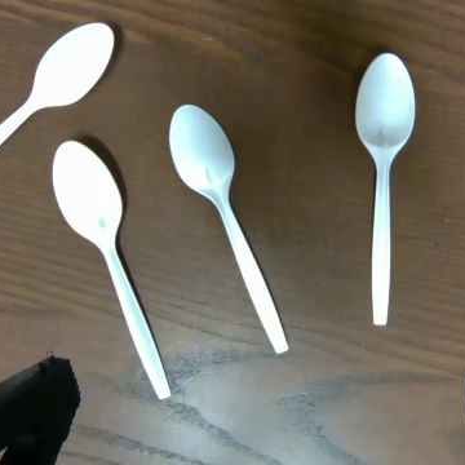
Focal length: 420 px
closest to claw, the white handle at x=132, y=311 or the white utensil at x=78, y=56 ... the white handle
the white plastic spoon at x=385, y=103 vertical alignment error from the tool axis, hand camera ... up by 3.0 centimetres
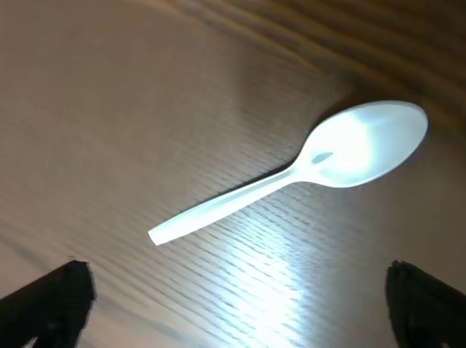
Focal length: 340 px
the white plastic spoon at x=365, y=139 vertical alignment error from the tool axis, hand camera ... up by 0.7 centimetres
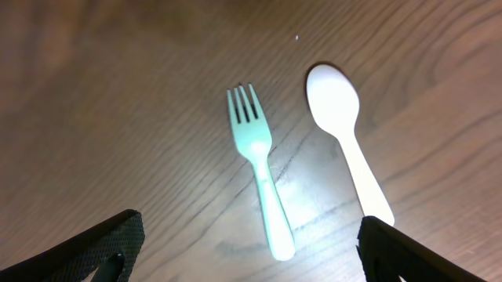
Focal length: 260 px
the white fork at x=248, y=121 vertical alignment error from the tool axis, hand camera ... up by 1.0 centimetres
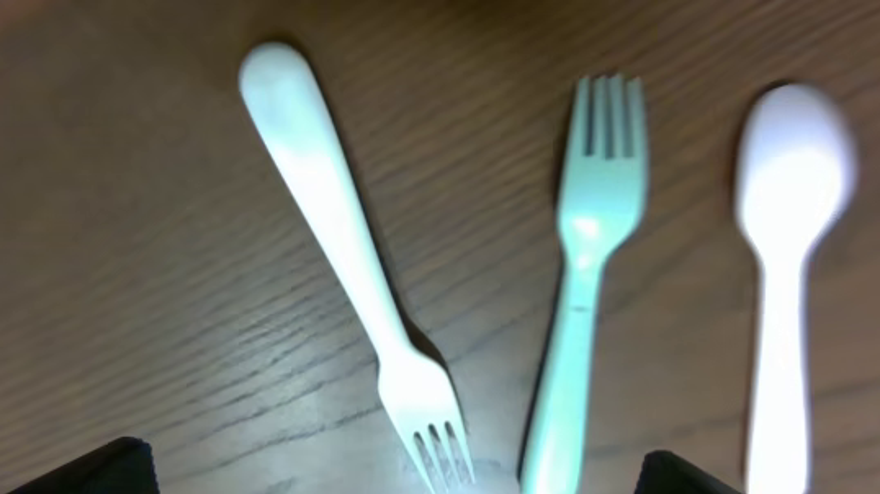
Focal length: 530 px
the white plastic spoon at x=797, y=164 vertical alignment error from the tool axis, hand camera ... up by 4.0 centimetres
